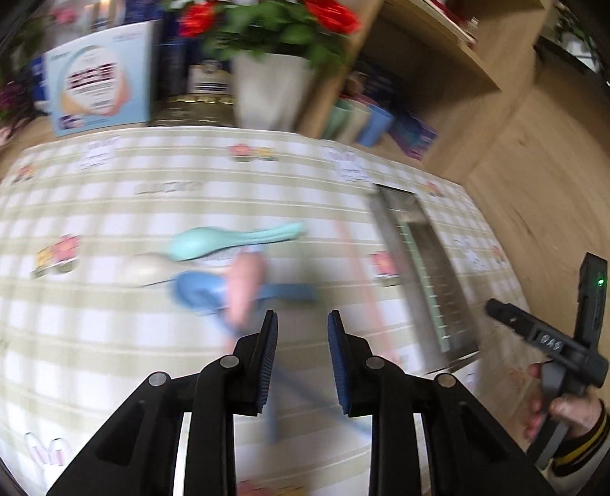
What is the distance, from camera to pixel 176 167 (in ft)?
0.991

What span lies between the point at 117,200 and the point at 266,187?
211mm

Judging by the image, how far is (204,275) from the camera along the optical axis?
21.1 cm

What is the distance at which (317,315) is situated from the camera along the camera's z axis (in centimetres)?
24.3

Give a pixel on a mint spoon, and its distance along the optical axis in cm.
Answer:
(224, 239), 24.3 cm

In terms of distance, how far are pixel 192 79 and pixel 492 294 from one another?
0.887m

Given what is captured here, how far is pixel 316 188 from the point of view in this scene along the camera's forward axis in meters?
0.366

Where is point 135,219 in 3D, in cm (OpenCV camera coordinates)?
(-20.0, -3.5, 23.5)

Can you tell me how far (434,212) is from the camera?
1.515ft

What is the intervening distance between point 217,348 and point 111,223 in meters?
0.196

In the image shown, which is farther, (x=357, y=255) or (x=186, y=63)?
(x=186, y=63)

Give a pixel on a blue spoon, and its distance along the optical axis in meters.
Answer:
[208, 294], 0.203 meters

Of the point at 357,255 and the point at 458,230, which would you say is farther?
the point at 458,230

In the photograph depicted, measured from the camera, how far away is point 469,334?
0.251 meters

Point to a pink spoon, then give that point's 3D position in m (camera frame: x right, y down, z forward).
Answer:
[243,283], at (-0.055, 0.032, 0.211)

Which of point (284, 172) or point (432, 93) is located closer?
point (284, 172)

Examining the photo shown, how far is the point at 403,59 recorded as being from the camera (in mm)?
584

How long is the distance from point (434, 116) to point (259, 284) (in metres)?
0.736

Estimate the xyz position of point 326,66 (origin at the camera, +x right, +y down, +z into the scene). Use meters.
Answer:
(0.040, -0.330, 0.346)

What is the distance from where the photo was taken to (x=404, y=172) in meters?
0.520
